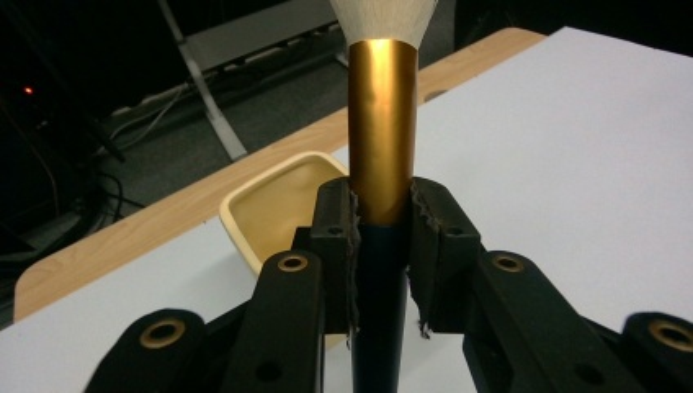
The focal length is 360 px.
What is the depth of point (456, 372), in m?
0.240
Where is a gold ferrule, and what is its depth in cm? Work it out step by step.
Location: (383, 59)
Edge pixels: (378, 225), (384, 40)
Size in the image = √((384 − 378)² + (225 − 40)²) = 185 px
True size ≈ 4.4 cm
Distance from the camera = focal length × true size / size in the image = 360 × 4.4 / 185 = 8.6 cm
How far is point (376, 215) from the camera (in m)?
0.090
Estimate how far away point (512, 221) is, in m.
0.318
